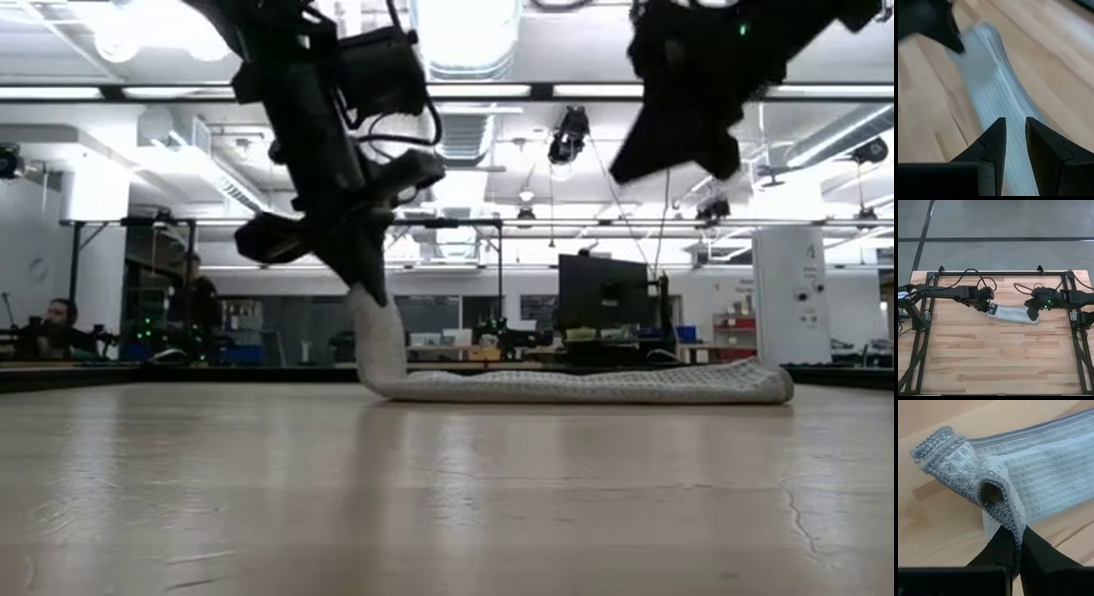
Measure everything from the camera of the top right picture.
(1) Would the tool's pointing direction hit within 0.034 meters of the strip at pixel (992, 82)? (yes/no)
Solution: No
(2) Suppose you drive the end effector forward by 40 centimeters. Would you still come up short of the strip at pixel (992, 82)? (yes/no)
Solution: No
